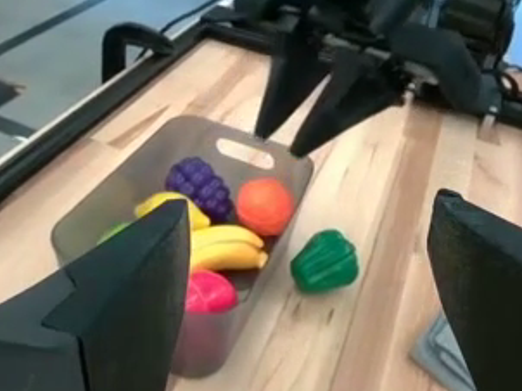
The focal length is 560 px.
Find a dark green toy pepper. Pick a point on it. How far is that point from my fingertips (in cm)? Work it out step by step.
Where the fingertips would meet: pixel (306, 221), depth ≈ 11.0 cm
Dark green toy pepper: pixel (324, 265), depth ≈ 44.6 cm
Ahead = object depth - fingertip depth = 44.6 - 11.0 = 33.6 cm
Right of the fingertips ≈ 4.5 cm
Down from the fingertips ≈ 9.4 cm
Total distance = √(ahead² + right² + down²) = √(33.6² + 4.5² + 9.4²) = 35.2 cm
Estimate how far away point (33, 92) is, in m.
2.22
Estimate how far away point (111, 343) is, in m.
0.07
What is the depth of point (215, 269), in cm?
45.4
